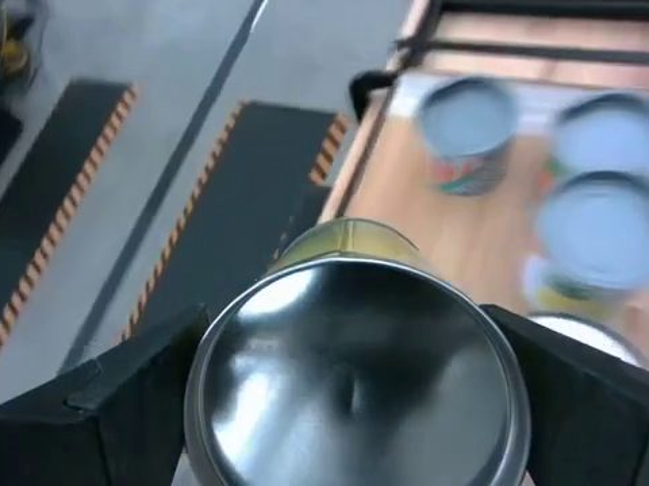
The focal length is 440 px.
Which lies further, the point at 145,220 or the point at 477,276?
the point at 145,220

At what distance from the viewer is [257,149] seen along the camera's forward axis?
60.99 inches

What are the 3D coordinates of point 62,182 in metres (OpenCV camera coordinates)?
(-1.122, -0.258, 1.816)

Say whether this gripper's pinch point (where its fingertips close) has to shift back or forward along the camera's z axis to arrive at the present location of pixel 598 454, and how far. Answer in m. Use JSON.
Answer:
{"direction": "back", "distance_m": 0.041}

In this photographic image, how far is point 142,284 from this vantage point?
4.961 feet

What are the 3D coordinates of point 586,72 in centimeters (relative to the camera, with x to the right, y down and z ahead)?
(28.8, -18.9, 49.5)

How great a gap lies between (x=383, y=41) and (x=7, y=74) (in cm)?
216.6

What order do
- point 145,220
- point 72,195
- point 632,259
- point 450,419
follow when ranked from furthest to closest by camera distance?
point 72,195 → point 145,220 → point 632,259 → point 450,419

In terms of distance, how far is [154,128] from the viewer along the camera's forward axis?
1786 mm

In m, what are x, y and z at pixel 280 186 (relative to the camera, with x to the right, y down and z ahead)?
(-0.148, -0.187, 1.460)

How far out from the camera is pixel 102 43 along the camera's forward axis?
2.134 metres

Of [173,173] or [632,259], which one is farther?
[173,173]

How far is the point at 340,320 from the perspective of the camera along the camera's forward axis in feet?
0.321

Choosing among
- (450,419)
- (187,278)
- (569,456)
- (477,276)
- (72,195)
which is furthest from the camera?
(72,195)

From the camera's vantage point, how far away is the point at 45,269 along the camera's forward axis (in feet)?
5.468

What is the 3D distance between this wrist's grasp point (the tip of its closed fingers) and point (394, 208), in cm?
23.7

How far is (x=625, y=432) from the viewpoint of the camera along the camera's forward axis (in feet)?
0.209

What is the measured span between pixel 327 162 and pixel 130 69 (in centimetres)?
119.4

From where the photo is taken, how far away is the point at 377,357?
99 millimetres

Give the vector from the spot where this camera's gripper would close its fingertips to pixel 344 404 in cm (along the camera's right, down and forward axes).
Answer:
(0.0, 1.7, -0.8)

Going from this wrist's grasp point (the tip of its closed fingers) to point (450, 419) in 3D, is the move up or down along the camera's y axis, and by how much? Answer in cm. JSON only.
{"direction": "down", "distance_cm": 1.8}

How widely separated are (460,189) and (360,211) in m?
0.075

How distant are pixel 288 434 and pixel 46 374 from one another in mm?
1754

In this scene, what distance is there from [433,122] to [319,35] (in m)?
1.598

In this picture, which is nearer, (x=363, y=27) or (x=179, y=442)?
(x=179, y=442)

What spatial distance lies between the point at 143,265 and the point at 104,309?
8.27 inches

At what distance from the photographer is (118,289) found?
1535mm
